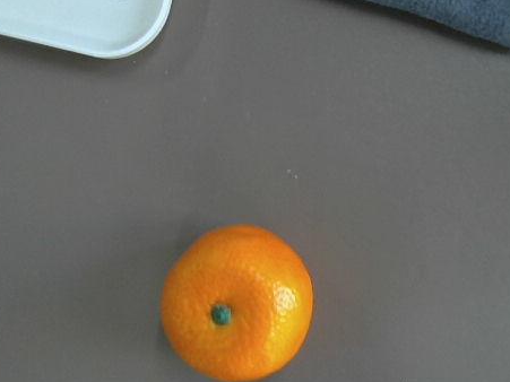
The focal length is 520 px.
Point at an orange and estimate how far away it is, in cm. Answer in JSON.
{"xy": [236, 310], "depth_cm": 23.2}
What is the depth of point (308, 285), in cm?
25.0
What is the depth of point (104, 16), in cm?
29.3
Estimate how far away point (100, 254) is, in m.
0.30
